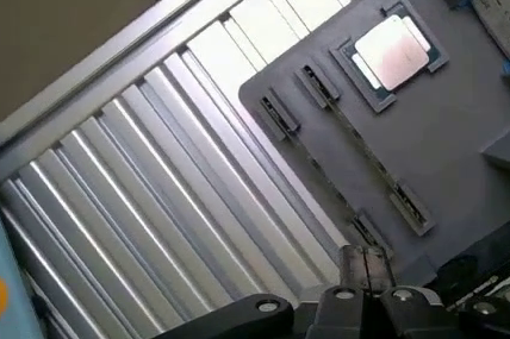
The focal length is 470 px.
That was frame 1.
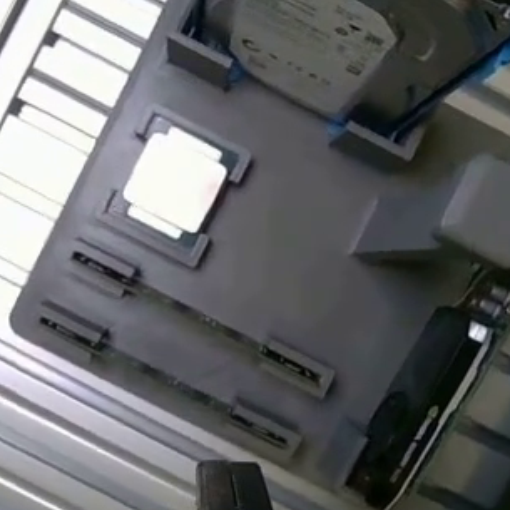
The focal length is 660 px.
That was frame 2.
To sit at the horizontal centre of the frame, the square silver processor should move right.
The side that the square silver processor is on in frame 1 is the right.
